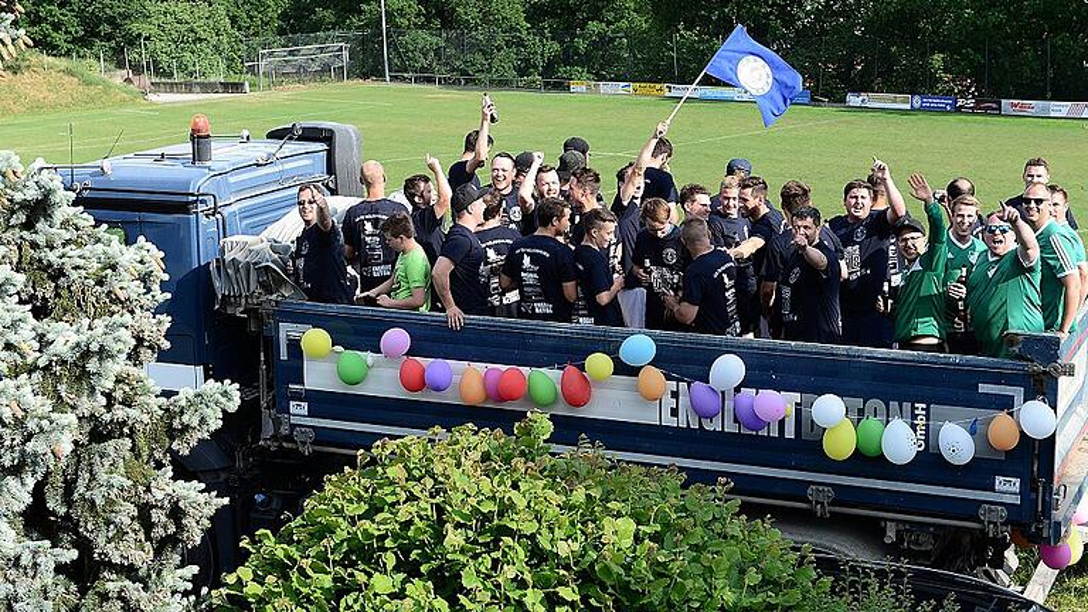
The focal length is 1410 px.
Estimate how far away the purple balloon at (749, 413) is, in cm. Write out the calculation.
Edges: (739, 392), (756, 431)
Real span ~ 23.1 cm
Apparent span = sqrt((756 - 739)**2 + (431 - 392)**2) = 43 px
Depth = focal length * real span / apparent span = 1410 * 23.1 / 43 = 757.5 cm
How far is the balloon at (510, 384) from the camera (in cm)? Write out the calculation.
Edges: (512, 366), (512, 401)
Real span ~ 19.7 cm
Apparent span = 401 - 366 = 35 px
Depth = focal length * real span / apparent span = 1410 * 19.7 / 35 = 793.6 cm
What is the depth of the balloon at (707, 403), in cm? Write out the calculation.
Edges: (704, 383), (704, 419)
Real span ~ 19.2 cm
Apparent span = 419 - 383 = 36 px
Depth = focal length * real span / apparent span = 1410 * 19.2 / 36 = 752.0 cm
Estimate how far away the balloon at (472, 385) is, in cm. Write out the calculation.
Edges: (472, 365), (472, 405)
Real span ~ 23.0 cm
Apparent span = 405 - 365 = 40 px
Depth = focal length * real span / apparent span = 1410 * 23.0 / 40 = 810.8 cm
